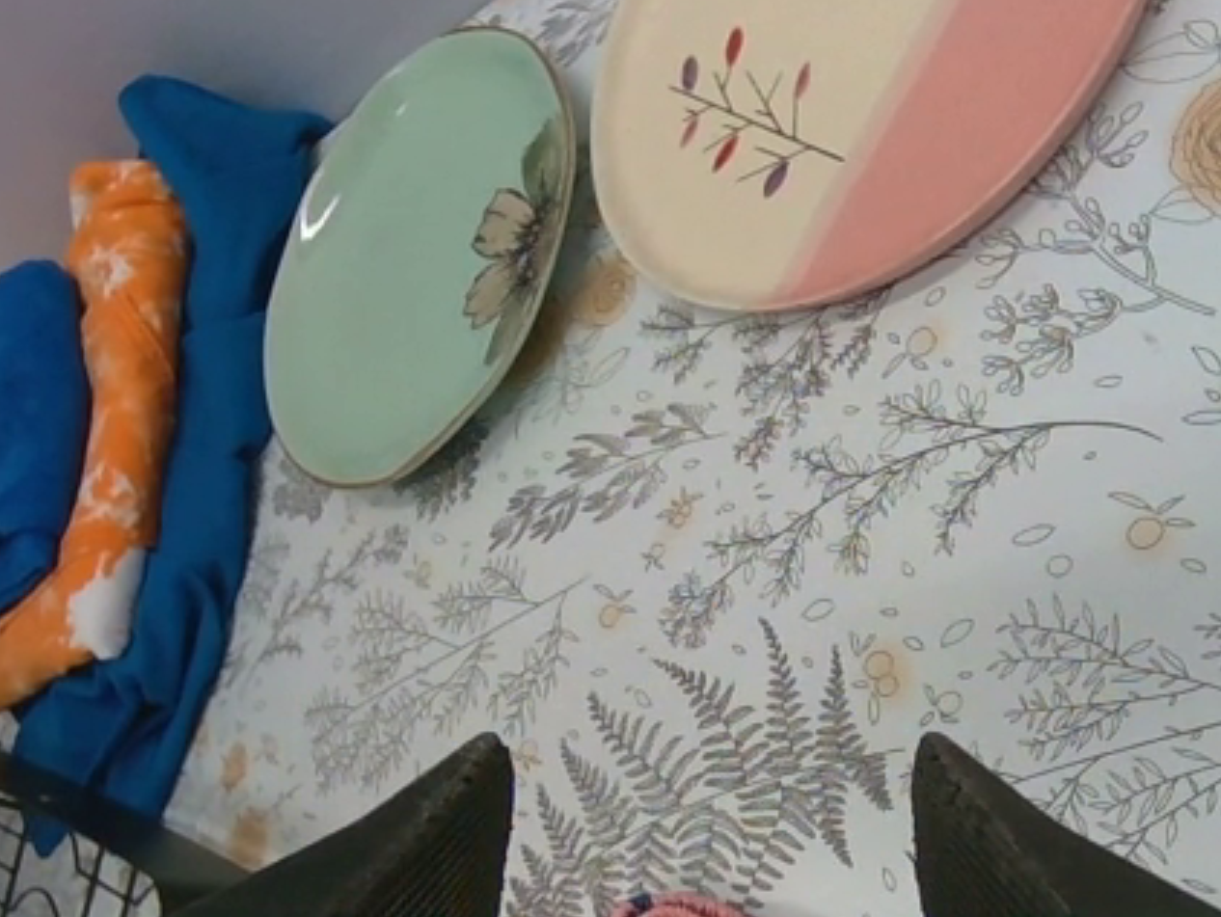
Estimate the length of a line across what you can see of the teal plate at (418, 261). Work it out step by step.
Actual span ≈ 19.7 cm
Edge pixels: (336, 485), (502, 29)
Span in pixels = √((502 − 336)² + (485 − 29)²) = 485 px
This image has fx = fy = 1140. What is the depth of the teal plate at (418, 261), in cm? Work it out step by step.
Distance = focal length × actual span ÷ span in pixels = 1140 × 19.7 ÷ 485 = 46.3 cm
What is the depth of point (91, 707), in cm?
54.2
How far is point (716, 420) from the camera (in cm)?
36.8
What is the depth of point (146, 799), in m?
0.539
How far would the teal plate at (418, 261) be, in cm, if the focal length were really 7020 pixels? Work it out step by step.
Distance = focal length × actual span ÷ span in pixels = 7020 × 19.7 ÷ 485 = 285.1 cm
